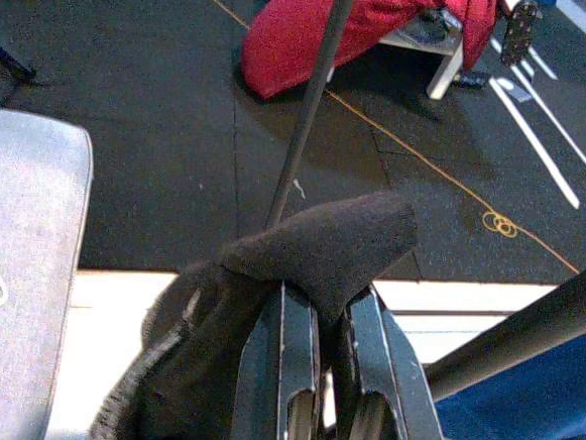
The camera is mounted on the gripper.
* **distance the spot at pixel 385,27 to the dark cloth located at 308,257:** 121.5 cm
